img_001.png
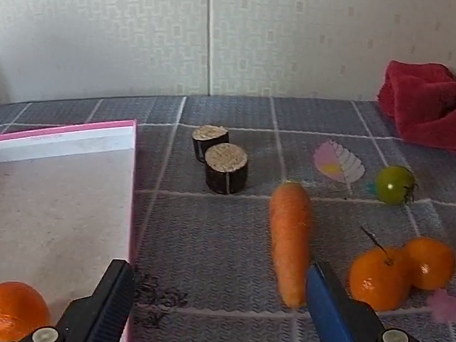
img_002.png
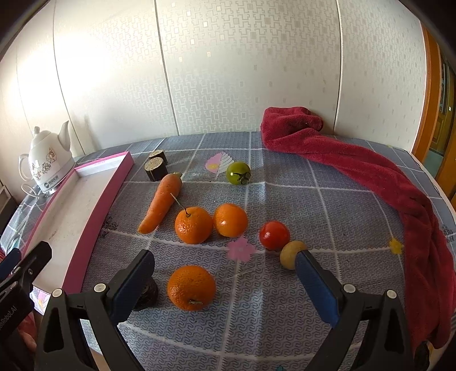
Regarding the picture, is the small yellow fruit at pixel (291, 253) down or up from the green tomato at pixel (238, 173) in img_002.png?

down

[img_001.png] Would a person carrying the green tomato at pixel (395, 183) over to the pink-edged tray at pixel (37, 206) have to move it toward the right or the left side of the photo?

left

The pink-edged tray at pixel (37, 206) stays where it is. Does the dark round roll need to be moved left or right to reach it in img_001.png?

left

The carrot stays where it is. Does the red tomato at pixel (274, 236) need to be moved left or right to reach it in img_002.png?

left

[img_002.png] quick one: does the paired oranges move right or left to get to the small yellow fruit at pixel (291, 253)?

right

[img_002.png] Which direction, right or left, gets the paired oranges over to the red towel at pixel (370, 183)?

right

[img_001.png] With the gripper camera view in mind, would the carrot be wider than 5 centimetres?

no

